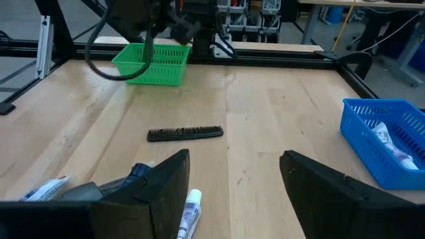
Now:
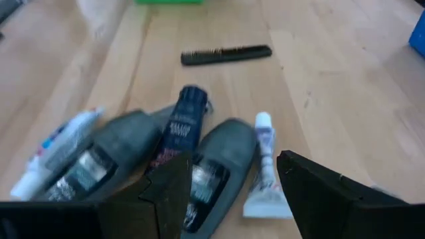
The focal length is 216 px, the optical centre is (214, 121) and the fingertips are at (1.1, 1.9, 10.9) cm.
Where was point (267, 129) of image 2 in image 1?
[192, 204]
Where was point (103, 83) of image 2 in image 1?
[79, 153]
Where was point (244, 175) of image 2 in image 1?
out of view
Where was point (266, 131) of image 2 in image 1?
[190, 207]
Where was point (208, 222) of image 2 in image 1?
out of view
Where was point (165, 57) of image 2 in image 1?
[135, 133]
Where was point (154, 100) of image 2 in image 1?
[115, 171]
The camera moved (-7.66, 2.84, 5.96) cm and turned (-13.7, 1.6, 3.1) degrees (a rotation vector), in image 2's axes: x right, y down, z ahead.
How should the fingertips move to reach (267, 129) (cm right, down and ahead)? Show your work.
Same point in image 1: (192, 204)
Lens distortion: small
With the camera's turn undone = (192, 204) rotated by (13.7, -1.6, -3.1) degrees = (190, 150)
Shift in x = 190 - 267 = -77 px
Pixels from centre = 190 - 214 = -24 px
Depth = (focal length * move right - pixels from centre * move ahead) / shift = (216 * (-7.66) - (-24) * 5.96) / (-77) = (-1654.56 - (-143.04)) / (-77) = -1511.52 / (-77) = 19.6 cm
Right of the camera = (x - centre x) * depth / focal length = (267 - 214) * 19.6 / 216 = 4.8 cm
Down from the camera = (y - centre y) * depth / focal length = (129 - 121) * 19.6 / 216 = 0.7 cm
From the fingertips = (right, down, depth) - fingertips = (4.8, 0.7, 19.6) - (1.1, 1.9, 10.9) = (3.7, -1.2, 8.7) cm
Would the fingertips close on that exact spot? no
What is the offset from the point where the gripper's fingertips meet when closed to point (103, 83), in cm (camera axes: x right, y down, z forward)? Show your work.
Same point in image 1: (79, 153)
Lens distortion: small
With the camera's turn undone = (79, 153) rotated by (13.7, -1.6, -3.1) degrees = (73, 109)
Shift in x = 73 - 103 = -30 px
Pixels from centre = 73 - 214 = -141 px
Depth = (focal length * move right - pixels from centre * move ahead) / shift = (216 * (-7.66) - (-141) * 5.96) / (-30) = (-1654.56 - (-840.36)) / (-30) = -814.2 / (-30) = 27.1 cm
Right of the camera = (x - centre x) * depth / focal length = (103 - 214) * 27.1 / 216 = -13.9 cm
Down from the camera = (y - centre y) * depth / focal length = (83 - 121) * 27.1 / 216 = -4.8 cm
From the fingertips = (right, down, depth) - fingertips = (-13.9, -4.8, 27.1) - (1.1, 1.9, 10.9) = (-15.0, -6.7, 16.2) cm
Would the fingertips close on that exact spot? no
